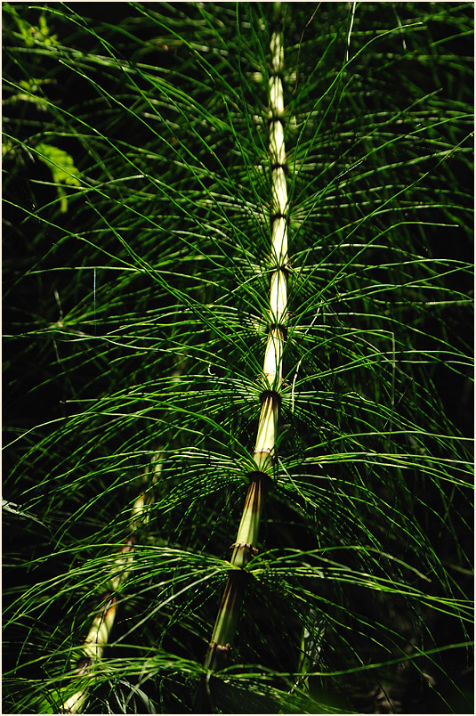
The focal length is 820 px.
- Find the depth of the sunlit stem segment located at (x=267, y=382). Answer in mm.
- 585 millimeters.
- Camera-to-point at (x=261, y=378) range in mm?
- 599 millimeters.
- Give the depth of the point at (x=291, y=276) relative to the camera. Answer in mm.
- 654 millimeters.
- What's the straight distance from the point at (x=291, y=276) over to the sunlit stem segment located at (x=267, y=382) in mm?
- 110 millimeters.
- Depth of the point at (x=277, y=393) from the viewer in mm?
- 590 millimeters.
